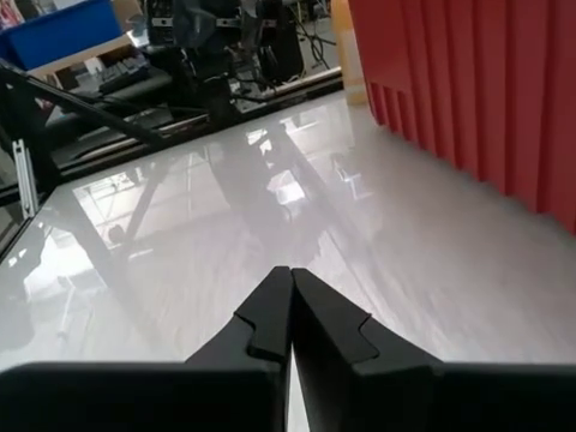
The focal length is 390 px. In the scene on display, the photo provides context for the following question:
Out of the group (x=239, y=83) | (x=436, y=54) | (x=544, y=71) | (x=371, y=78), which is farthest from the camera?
(x=239, y=83)

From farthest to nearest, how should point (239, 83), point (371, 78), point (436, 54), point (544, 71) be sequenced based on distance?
point (239, 83), point (371, 78), point (436, 54), point (544, 71)

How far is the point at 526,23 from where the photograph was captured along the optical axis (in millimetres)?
252

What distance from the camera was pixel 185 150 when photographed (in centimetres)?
71.0

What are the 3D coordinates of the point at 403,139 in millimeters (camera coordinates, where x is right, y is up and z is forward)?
(145, 97, 509)

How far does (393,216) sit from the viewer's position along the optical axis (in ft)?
1.24

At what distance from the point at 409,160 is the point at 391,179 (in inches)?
1.77

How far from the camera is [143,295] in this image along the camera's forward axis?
0.37m

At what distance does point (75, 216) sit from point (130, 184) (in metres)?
0.10

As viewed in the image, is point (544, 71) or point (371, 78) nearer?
point (544, 71)

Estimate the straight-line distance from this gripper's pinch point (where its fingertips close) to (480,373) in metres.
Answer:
0.07

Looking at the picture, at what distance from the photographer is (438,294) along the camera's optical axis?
0.947ft

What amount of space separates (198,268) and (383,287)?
18.0 centimetres

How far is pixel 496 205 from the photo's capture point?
1.165 ft

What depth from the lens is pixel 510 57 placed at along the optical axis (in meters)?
0.27

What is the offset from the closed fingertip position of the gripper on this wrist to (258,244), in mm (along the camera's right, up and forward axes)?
(-30, -9, 281)

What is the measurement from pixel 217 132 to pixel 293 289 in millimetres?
702

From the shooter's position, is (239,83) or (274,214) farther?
(239,83)

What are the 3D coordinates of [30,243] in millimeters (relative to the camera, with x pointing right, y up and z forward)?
(-384, -40, 543)

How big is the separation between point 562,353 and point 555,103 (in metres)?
0.15

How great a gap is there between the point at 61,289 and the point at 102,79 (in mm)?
1300

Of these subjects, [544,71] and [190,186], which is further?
[190,186]

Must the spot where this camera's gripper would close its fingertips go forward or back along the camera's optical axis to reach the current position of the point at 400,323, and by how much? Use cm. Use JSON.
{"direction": "forward", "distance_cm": 16.5}

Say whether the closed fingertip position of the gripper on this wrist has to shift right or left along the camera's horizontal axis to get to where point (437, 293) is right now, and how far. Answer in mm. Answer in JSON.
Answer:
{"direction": "right", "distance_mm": 106}

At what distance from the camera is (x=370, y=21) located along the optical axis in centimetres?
43.7

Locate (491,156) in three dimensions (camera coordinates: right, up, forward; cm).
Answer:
(16.8, 4.9, 33.9)

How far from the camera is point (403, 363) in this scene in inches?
2.35
